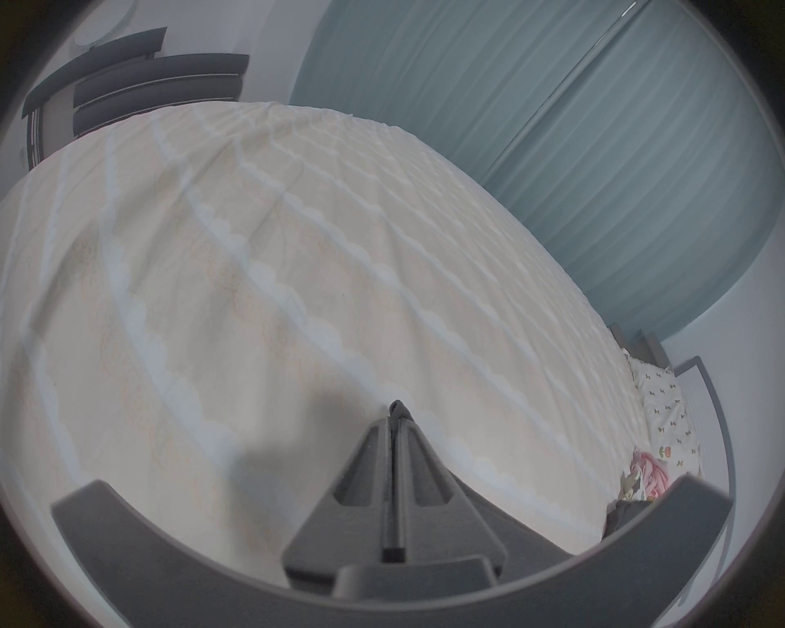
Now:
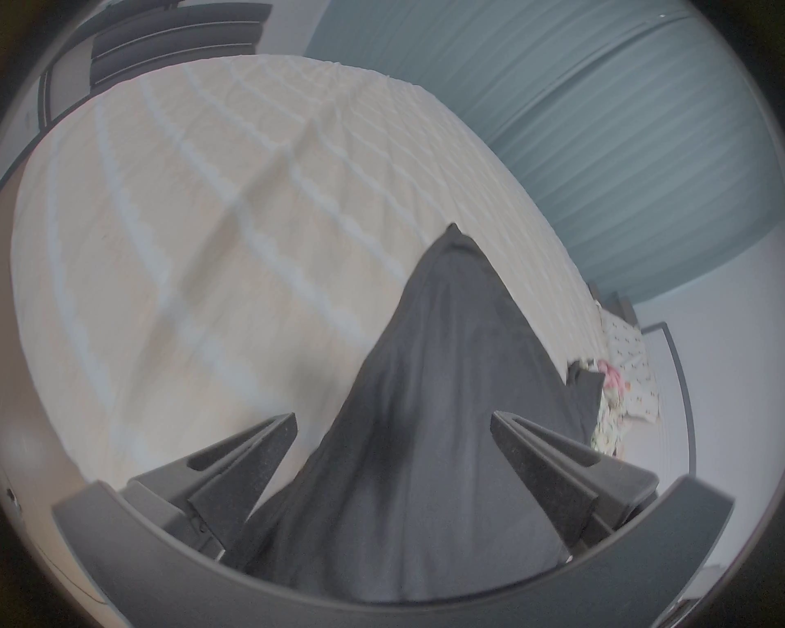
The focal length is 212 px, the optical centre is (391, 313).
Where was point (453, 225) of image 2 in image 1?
[379, 424]
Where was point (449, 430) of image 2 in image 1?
out of view
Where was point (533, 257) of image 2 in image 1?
[564, 351]
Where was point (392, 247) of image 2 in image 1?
hidden
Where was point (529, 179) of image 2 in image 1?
[533, 218]
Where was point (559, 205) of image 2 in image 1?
[570, 242]
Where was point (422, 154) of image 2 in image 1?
[351, 217]
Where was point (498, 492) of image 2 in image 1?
out of view
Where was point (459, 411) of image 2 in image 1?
out of view
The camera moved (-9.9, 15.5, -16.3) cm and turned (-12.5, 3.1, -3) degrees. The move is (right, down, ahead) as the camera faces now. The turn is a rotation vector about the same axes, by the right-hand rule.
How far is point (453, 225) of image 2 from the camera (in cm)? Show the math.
Match in image 1: (379, 424)
Lens distortion: too large to triangulate
Depth by eye ≈ 27.3 cm
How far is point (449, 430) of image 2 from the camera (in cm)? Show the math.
Match in image 1: out of view, so can't triangulate
Depth by eye ≈ 16.5 cm
